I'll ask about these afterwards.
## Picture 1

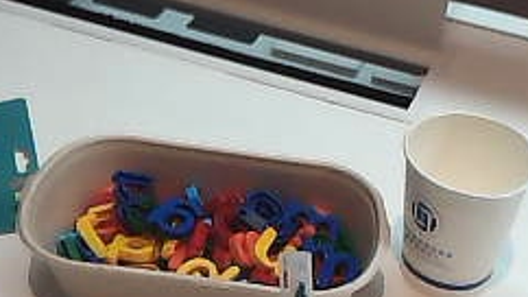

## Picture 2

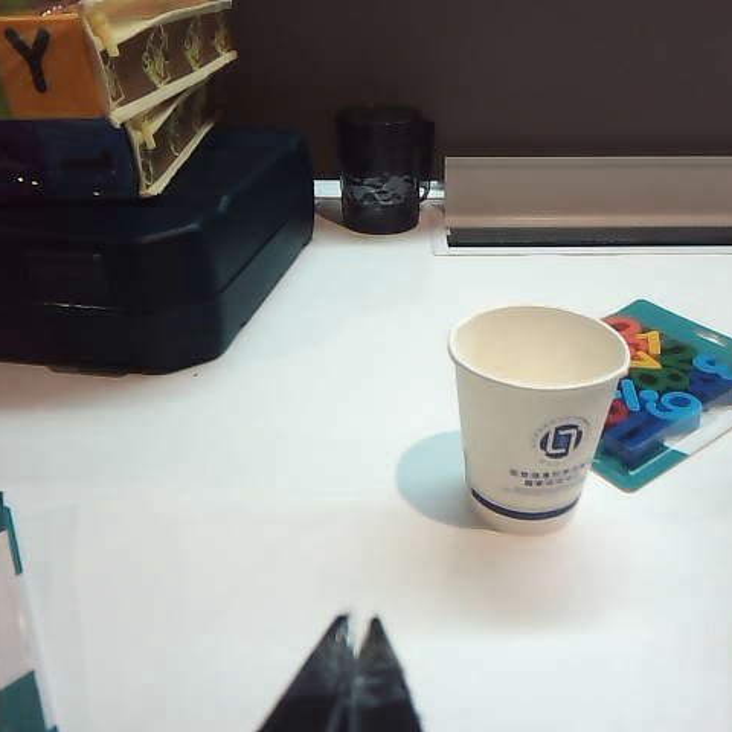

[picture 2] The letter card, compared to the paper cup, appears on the right side in the image.
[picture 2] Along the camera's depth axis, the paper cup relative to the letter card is closer.
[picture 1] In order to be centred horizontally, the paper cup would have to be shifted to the left.
